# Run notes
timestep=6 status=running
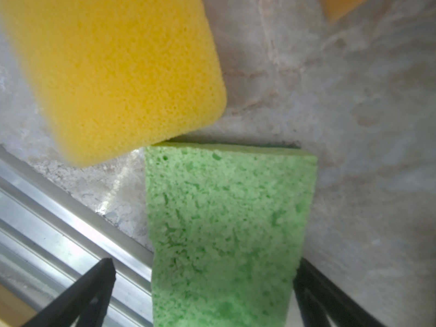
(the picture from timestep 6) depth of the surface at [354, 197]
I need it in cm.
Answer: 9.5 centimeters.
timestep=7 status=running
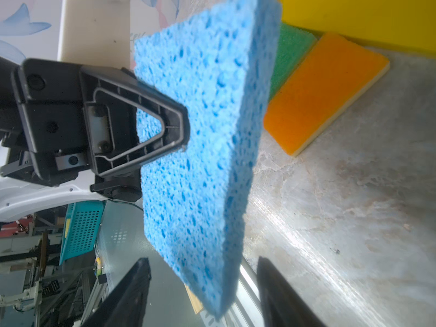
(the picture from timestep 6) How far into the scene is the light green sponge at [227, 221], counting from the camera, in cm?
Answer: About 8.2 centimeters from the camera.
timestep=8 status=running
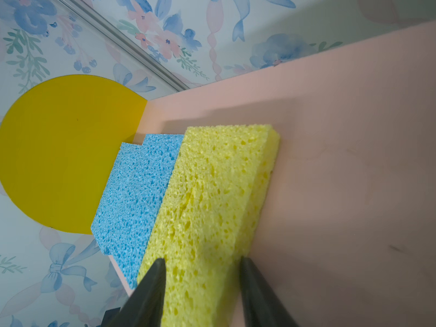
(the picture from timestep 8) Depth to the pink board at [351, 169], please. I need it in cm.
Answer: About 8.5 centimeters from the camera.
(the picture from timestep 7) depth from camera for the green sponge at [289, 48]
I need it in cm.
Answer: It's 23.8 centimeters away.
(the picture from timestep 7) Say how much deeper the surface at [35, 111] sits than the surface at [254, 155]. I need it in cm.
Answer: About 2.8 centimeters further away.
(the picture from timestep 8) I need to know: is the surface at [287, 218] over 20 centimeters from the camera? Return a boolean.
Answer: false
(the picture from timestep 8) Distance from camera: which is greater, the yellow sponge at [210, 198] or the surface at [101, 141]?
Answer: The surface at [101, 141], it's more distant.
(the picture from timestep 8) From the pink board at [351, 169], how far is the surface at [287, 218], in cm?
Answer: Around 3.4 centimeters, point to point.
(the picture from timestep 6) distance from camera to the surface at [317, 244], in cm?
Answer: 10.3 centimeters from the camera.
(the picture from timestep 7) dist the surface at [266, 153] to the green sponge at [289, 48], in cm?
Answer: They're about 12.7 centimeters apart.
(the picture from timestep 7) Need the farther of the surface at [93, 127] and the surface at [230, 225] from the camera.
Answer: the surface at [93, 127]
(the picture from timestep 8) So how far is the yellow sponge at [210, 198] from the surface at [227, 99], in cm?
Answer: I get 8.2 centimeters.
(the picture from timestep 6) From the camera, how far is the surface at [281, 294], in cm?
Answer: 8.9 centimeters.
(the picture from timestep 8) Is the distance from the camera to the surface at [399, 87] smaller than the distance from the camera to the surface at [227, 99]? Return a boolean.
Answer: true
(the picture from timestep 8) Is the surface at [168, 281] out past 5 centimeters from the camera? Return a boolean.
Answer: true
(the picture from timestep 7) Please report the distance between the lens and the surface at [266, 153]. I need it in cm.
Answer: That's 26.6 centimeters.
